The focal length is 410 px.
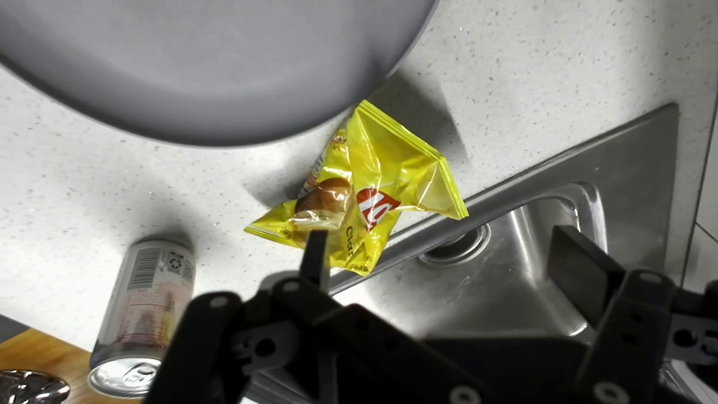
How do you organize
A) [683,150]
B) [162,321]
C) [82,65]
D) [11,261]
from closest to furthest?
[82,65] < [162,321] < [11,261] < [683,150]

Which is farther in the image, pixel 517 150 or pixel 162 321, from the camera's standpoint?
pixel 517 150

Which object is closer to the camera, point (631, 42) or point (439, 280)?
point (631, 42)

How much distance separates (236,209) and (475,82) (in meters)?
0.210

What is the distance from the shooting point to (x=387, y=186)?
0.269m

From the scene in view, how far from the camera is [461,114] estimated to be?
1.036 ft

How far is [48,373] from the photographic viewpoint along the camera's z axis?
58.62 inches

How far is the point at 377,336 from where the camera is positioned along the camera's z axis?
0.282 ft

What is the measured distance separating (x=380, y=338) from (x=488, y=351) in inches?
0.95

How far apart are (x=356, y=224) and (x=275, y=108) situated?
0.099m

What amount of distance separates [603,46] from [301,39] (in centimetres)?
22.0

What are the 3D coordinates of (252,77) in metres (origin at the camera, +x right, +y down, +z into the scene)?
(-0.070, -0.076, 0.260)

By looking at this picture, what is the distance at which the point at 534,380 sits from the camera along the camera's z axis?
8.0 cm

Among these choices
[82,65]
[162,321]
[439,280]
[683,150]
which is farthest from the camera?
[439,280]

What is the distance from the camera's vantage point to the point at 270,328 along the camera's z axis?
0.332 ft

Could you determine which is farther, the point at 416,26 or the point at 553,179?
the point at 553,179

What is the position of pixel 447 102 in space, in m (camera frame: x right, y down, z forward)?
(0.063, -0.071, 0.306)

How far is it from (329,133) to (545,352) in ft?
0.781

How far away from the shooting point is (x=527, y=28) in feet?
0.916

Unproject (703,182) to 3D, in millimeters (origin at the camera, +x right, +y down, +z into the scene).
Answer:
(365, -16, 440)

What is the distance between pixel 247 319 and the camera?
106 millimetres

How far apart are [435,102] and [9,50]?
0.256 meters

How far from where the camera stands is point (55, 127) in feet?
0.848
